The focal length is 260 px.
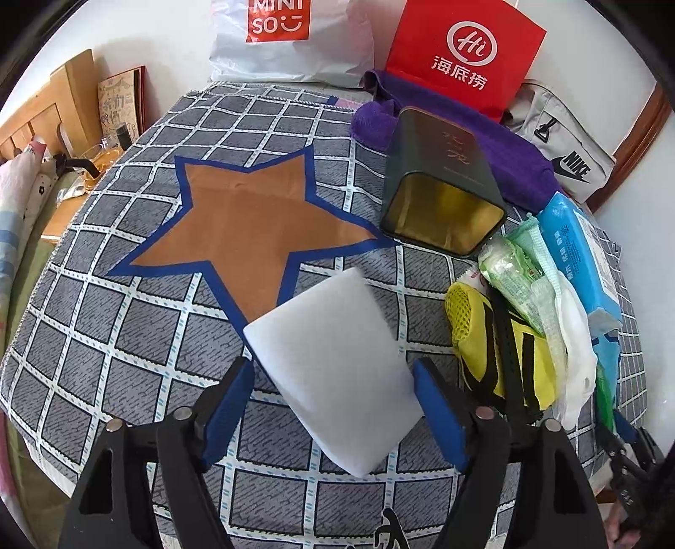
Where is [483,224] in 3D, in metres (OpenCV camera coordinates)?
(0.104, -0.048, 0.154)

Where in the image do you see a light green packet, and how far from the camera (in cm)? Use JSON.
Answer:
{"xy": [514, 270], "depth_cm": 14.4}

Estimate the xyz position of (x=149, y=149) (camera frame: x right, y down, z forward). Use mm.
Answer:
(-183, -144, 180)

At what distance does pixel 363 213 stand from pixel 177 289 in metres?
0.139

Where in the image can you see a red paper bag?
(464, 55)

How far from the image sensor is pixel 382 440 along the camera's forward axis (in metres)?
0.103

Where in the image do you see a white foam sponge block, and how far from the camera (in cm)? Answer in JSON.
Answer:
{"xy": [333, 362], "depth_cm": 10.6}

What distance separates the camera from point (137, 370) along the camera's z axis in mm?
109

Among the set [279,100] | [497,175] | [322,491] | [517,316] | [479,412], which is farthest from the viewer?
[279,100]

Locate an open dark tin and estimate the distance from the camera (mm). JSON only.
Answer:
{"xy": [443, 190], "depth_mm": 139}

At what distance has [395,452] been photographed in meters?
0.120

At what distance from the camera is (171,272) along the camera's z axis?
5.47 inches

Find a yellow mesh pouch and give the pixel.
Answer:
[476,333]

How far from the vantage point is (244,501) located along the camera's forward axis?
9.4 centimetres

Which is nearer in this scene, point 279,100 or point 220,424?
point 220,424

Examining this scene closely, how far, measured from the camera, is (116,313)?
0.384 ft

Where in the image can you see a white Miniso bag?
(287, 38)

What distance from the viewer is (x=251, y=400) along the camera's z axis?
0.393 feet

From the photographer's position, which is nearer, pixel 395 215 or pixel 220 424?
pixel 220 424

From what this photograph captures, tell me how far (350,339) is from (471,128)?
431mm

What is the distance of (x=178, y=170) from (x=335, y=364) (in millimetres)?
201

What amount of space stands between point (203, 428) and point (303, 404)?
0.044 metres

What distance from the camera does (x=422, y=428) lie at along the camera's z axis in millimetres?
128
